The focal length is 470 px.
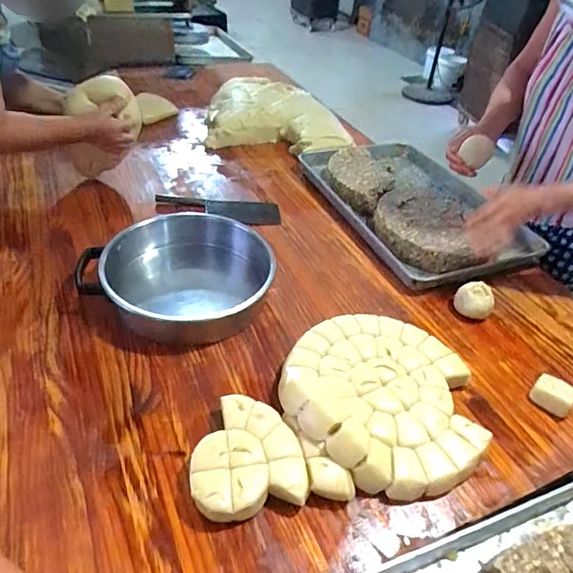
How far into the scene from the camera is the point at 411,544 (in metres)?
0.62

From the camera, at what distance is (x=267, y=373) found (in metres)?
0.80

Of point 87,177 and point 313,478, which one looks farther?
point 87,177

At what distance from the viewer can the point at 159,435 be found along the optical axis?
69.4cm

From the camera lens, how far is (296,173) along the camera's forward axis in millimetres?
1329

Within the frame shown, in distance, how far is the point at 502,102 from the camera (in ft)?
3.88

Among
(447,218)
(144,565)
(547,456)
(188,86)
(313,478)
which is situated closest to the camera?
(144,565)

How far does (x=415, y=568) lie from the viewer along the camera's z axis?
61.7 cm

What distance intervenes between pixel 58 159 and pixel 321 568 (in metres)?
1.08

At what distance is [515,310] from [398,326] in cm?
31.3

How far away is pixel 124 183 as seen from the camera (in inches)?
47.16

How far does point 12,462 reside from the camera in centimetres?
64.4

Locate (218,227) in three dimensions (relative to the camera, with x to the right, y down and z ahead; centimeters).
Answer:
(-15.2, -13.2, 102.8)

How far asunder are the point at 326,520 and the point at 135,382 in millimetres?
364

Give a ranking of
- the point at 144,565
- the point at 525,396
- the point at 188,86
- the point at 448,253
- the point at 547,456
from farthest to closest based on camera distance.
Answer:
the point at 188,86, the point at 448,253, the point at 525,396, the point at 547,456, the point at 144,565

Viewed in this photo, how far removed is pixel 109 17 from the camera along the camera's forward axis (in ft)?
5.90

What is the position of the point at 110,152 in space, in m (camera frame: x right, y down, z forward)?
(-0.426, -0.324, 1.114)

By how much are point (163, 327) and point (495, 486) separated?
59.6 centimetres

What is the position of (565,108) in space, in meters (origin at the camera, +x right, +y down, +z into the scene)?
(0.605, -0.388, 1.035)

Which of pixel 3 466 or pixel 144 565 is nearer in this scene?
pixel 144 565

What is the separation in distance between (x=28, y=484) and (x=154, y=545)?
0.655 feet

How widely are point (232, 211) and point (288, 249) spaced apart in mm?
200
